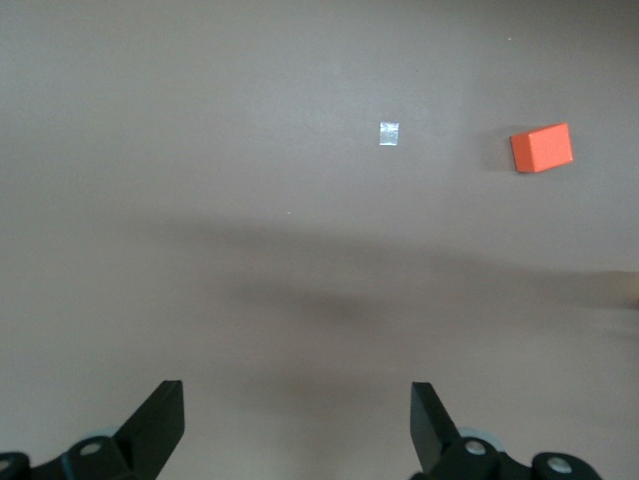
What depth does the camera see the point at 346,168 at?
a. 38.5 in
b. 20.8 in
b
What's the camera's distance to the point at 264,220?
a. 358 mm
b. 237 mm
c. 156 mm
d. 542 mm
d
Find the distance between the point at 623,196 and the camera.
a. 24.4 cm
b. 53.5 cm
b
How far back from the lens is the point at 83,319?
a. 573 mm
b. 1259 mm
a
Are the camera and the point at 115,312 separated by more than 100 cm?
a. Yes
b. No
b
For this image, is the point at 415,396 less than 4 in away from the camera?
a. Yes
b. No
b
